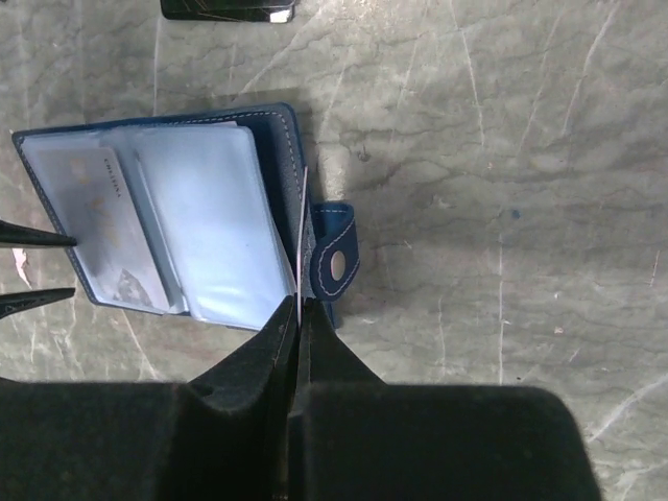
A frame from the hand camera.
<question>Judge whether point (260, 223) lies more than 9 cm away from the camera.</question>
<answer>Yep.</answer>
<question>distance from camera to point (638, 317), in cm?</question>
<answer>About 15.6 cm from the camera.</answer>
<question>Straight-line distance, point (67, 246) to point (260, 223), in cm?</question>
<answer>roughly 12.1 cm</answer>
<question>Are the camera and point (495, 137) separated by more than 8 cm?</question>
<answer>Yep.</answer>
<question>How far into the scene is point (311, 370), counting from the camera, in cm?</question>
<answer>Depth: 8.5 cm.</answer>
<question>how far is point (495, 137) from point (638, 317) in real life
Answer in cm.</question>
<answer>That's roughly 7.9 cm.</answer>
